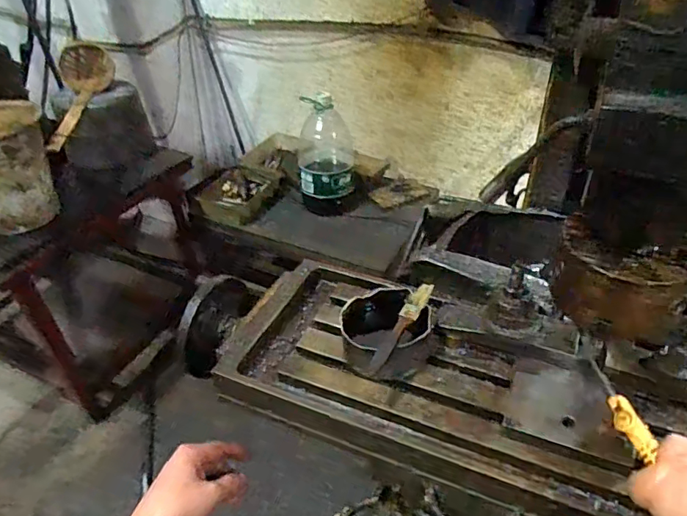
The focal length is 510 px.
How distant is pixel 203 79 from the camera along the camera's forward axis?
208.7cm

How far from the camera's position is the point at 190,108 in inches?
82.39

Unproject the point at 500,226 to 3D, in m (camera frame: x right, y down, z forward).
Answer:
(0.268, -0.053, 0.852)

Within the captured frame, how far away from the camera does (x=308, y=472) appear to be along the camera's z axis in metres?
1.347

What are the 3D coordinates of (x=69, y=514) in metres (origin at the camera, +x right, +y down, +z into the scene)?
(-0.775, 0.728, 1.474)

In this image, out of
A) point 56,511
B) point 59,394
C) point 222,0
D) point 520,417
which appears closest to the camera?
point 520,417

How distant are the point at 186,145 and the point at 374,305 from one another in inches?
69.16

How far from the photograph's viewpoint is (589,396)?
0.551 meters

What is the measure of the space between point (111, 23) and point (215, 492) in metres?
2.012

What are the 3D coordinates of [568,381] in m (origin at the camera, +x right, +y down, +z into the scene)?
(0.256, 0.140, 0.564)

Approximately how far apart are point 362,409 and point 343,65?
59.59 inches

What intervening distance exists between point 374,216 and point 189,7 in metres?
1.097

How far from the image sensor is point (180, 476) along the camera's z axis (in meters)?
0.448

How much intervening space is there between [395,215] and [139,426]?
1.066 m

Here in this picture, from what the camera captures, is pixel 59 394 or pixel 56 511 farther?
pixel 59 394

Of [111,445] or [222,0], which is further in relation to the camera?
[222,0]

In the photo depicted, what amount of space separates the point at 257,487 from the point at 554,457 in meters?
0.985

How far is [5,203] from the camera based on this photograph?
1199 mm

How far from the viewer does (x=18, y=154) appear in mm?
1105

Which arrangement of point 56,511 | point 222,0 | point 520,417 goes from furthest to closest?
point 222,0 → point 56,511 → point 520,417

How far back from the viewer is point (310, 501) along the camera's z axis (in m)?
1.324

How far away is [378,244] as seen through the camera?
1.623 metres

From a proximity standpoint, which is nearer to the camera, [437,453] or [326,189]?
[437,453]
